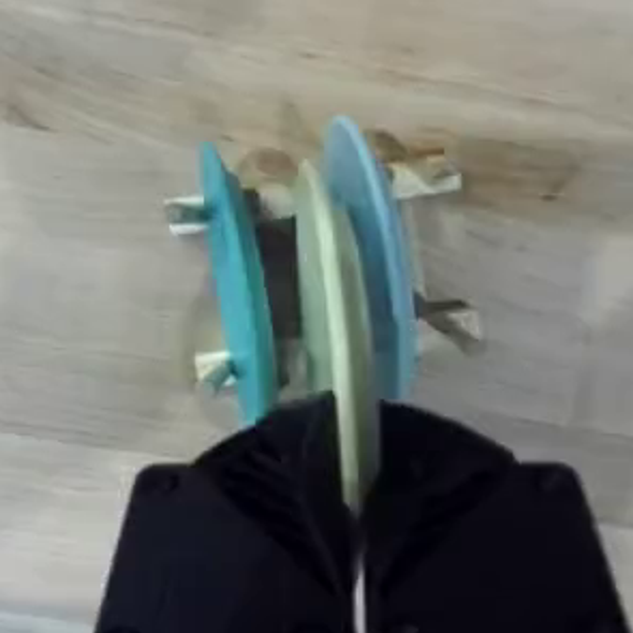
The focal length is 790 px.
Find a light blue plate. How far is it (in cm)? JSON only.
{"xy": [357, 177], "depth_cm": 24.3}
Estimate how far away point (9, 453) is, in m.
0.360
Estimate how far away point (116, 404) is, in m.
0.359
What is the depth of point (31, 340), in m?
0.352
